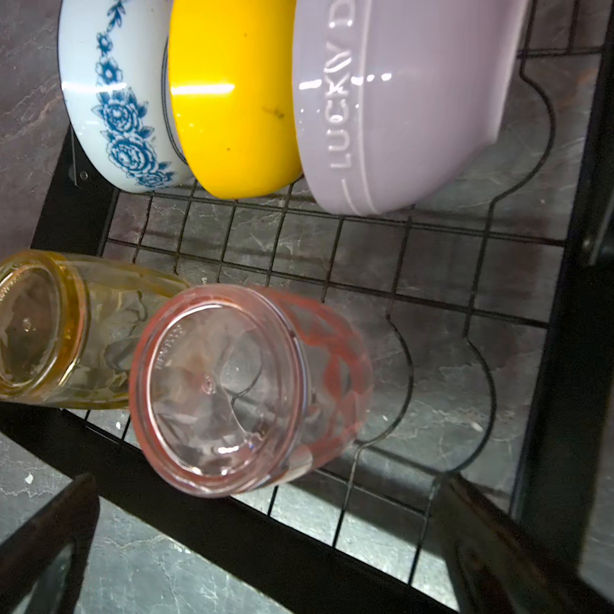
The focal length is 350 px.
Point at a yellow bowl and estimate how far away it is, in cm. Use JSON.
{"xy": [229, 37], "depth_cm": 13.6}
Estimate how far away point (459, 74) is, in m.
0.111
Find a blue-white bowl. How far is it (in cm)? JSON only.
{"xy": [112, 33], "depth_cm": 15.7}
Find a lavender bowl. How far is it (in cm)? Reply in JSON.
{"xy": [399, 67], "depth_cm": 10.8}
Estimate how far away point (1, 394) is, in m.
0.145
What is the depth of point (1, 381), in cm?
14.7
